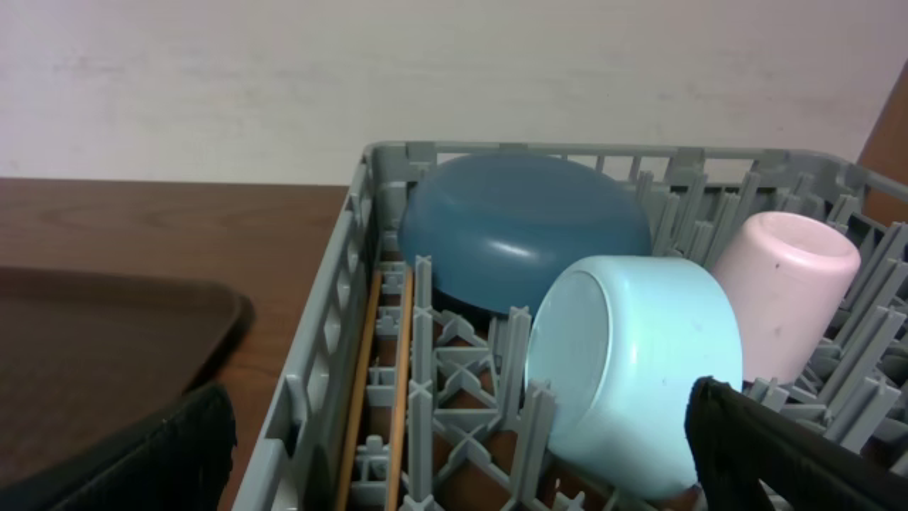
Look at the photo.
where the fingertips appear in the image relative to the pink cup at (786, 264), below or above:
Below.
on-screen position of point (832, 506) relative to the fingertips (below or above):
Below.
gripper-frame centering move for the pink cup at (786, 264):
Right 177 mm / down 34 mm.
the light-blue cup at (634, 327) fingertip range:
119 mm.
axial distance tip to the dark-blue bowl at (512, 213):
225 mm.
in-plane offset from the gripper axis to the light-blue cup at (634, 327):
Right 75 mm / down 34 mm.
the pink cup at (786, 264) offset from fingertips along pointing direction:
146 mm.
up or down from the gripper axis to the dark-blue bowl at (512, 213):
Down.
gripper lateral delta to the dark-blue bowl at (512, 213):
Right 41 mm.
